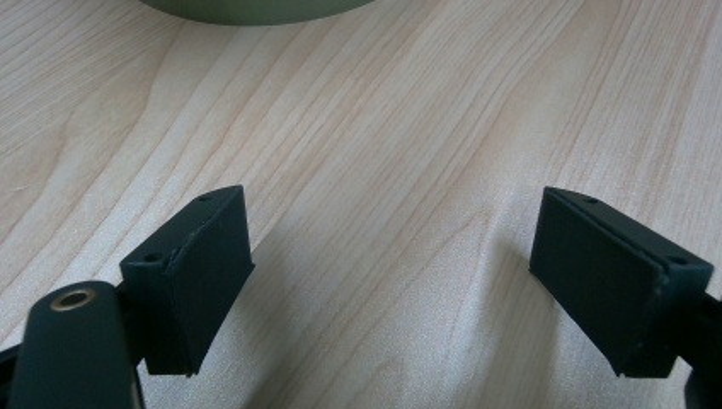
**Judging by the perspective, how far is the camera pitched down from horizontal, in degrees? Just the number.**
64

